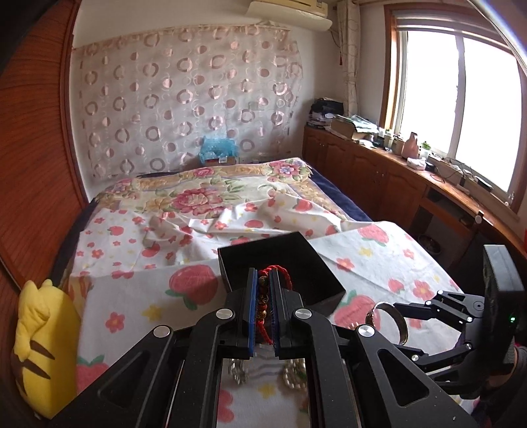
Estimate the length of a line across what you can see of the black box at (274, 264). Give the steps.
Real size: about 16.2 cm
Edge pixels: (218, 251), (338, 280)
Size in pixels = sqrt((338 - 218)^2 + (280 - 251)^2) = 123 px
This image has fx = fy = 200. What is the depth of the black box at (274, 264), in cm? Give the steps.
Depth = focal length * real size / size in pixels = 200 * 16.2 / 123 = 26.3 cm
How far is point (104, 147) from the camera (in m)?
1.396
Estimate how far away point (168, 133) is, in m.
1.620
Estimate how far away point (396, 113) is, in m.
1.449
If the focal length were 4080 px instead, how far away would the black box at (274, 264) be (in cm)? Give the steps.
Depth = focal length * real size / size in pixels = 4080 * 16.2 / 123 = 537.4 cm
